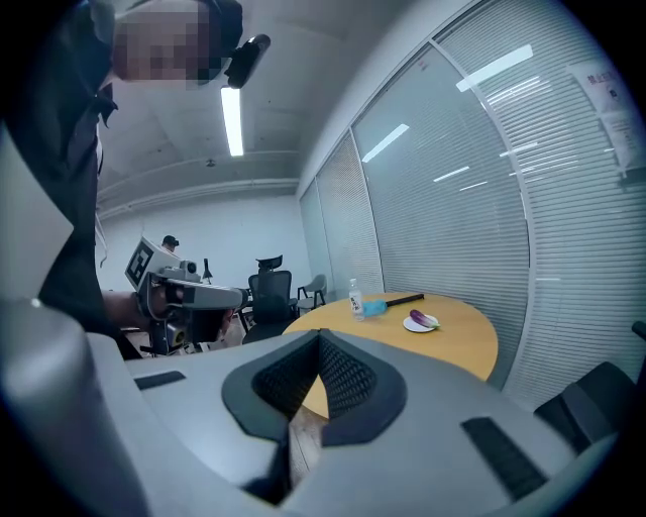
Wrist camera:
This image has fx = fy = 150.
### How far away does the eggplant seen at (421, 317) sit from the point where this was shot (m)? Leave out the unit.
0.57

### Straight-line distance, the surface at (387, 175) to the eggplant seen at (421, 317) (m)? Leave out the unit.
1.06

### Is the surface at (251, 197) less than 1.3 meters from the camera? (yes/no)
No.

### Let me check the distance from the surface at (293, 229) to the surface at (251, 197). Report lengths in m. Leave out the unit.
1.22

